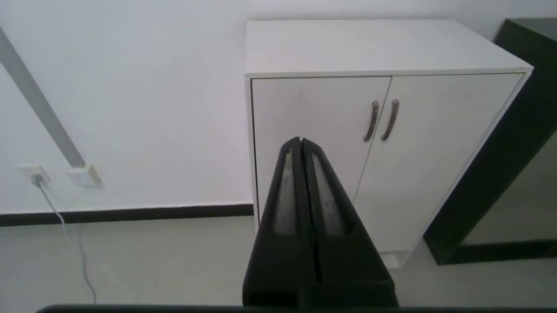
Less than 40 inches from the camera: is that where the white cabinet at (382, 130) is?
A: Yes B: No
A
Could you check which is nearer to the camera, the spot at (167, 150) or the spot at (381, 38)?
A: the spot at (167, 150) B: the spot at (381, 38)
B
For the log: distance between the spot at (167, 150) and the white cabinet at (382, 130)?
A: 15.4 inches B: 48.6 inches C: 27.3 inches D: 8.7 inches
C
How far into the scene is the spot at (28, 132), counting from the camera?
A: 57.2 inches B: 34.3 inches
B
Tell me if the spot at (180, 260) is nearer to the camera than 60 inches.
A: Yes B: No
A
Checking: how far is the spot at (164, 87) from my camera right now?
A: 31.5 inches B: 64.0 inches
A
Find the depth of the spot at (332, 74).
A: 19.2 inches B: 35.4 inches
A
